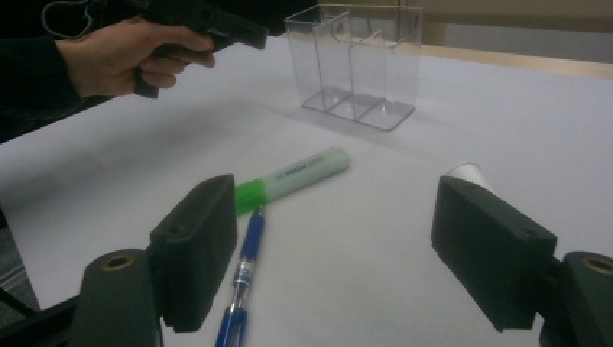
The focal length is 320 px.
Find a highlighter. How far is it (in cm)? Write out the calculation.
Location: (260, 191)
Edges: (286, 168), (295, 190)
Size in pixels = sqrt((295 - 286)^2 + (190 - 168)^2) = 24 px
Actual size ≈ 2.0 cm
Depth = focal length * actual size / size in pixels = 320 * 2.0 / 24 = 26.7 cm
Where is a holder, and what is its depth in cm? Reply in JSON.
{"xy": [354, 42], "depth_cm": 28.3}
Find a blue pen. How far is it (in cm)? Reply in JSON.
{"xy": [234, 314], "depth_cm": 18.5}
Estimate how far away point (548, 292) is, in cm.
6.5
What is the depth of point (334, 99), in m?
0.342
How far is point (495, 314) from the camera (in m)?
0.074
